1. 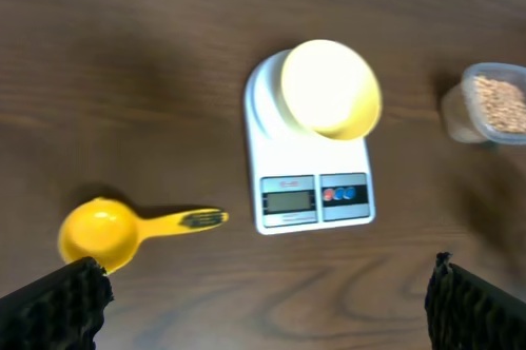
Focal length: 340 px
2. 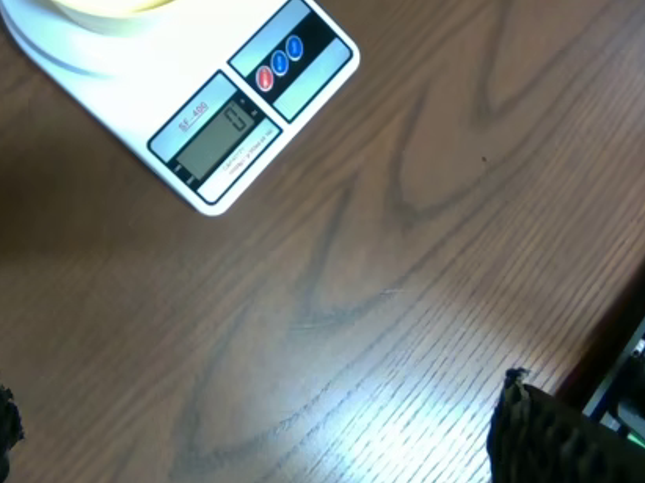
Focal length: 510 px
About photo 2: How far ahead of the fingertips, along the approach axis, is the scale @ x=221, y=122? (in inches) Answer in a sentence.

Counting only the direction the gripper points, the scale @ x=221, y=122 is ahead of the jaw tips by 9.6 in.

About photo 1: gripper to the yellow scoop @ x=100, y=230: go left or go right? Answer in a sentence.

Horizontally, the yellow scoop @ x=100, y=230 is offset from the gripper to the left.

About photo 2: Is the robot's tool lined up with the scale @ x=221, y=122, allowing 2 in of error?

Yes.

